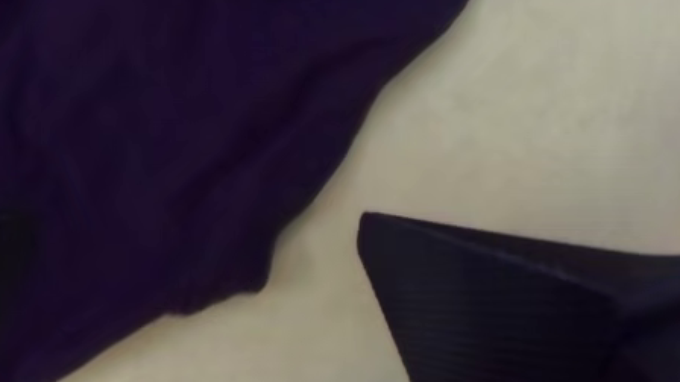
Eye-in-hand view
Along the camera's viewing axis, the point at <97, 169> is 172 millimetres out.
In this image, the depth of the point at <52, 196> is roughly 171 millimetres.
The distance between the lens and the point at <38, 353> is 174 millimetres.
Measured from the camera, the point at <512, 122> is 203 millimetres away.
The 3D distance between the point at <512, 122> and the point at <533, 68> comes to 24 millimetres.
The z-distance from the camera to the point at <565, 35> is 202 millimetres.
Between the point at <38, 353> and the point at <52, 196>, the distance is 66 millimetres.
